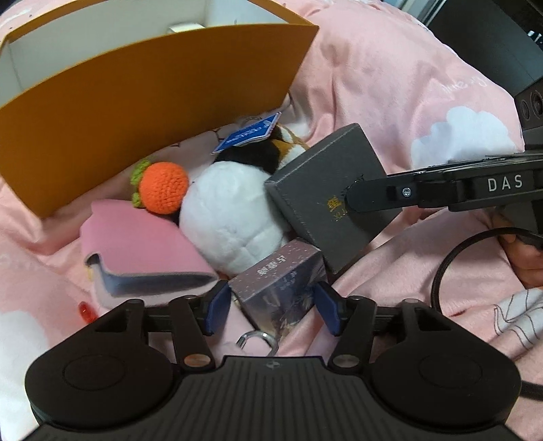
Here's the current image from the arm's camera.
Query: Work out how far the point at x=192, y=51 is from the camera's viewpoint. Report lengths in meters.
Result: That's 0.137 metres.
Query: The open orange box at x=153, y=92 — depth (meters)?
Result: I'd say 0.146 metres.
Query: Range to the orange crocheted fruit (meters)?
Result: Depth: 0.171 metres.
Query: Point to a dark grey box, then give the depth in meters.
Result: x=319, y=193, 0.148 metres
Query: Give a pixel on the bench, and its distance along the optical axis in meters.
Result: I don't see any bench in this image.
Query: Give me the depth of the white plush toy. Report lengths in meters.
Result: Maybe 0.158 metres.
